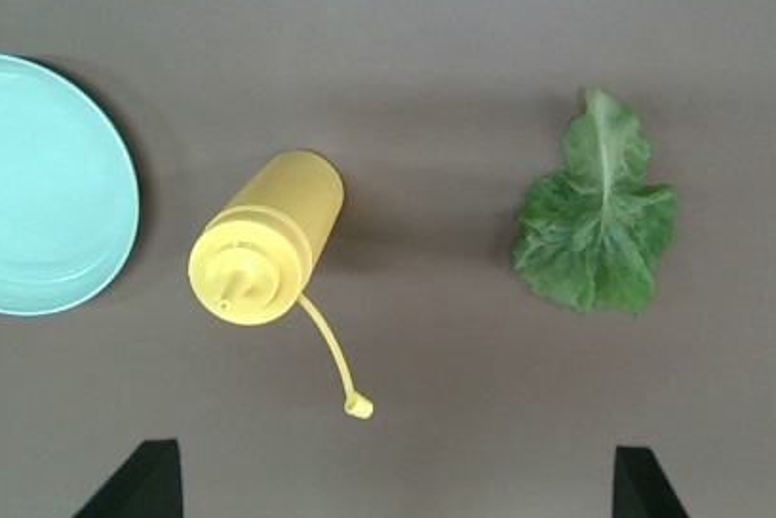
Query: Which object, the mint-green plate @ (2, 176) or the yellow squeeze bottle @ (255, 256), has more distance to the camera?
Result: The mint-green plate is more distant.
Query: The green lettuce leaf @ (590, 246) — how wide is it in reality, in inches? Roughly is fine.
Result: roughly 4 in
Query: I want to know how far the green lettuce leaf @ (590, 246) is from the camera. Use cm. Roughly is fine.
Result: The depth is 54 cm.
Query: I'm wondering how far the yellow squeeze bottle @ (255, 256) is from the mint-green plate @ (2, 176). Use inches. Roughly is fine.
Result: Looks like 11 in.
